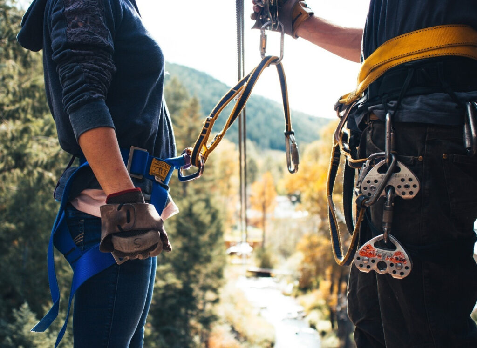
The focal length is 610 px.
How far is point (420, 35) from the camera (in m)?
1.31
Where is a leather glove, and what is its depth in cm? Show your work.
Location: (132, 227)
Edge pixels: (108, 195), (152, 255)
Size in the image = sqrt((152 - 108)^2 + (255 - 195)^2) = 74 px
Physical size ≈ 14.8 cm
Depth = focal length * physical size / size in the image = 610 * 14.8 / 74 = 122.0 cm
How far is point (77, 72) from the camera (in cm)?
122.4
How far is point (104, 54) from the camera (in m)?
1.26
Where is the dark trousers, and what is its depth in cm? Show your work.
Location: (110, 294)
Edge pixels: (92, 216), (121, 347)
Size in the image = sqrt((121 - 92)^2 + (347 - 216)^2) = 134 px
Physical size ≈ 28.3 cm
Depth = focal length * physical size / size in the image = 610 * 28.3 / 134 = 128.8 cm
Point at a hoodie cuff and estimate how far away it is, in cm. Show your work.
Location: (91, 117)
Edge pixels: (71, 123), (108, 111)
Size in the image = sqrt((108 - 71)^2 + (123 - 111)^2) = 39 px
Physical size ≈ 8.0 cm
Depth = focal length * physical size / size in the image = 610 * 8.0 / 39 = 125.1 cm
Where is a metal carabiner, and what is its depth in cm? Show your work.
Location: (381, 182)
Edge pixels: (368, 206), (395, 156)
Size in the image = sqrt((395 - 368)^2 + (206 - 156)^2) = 57 px
Physical size ≈ 11.9 cm
Depth = focal length * physical size / size in the image = 610 * 11.9 / 57 = 127.4 cm
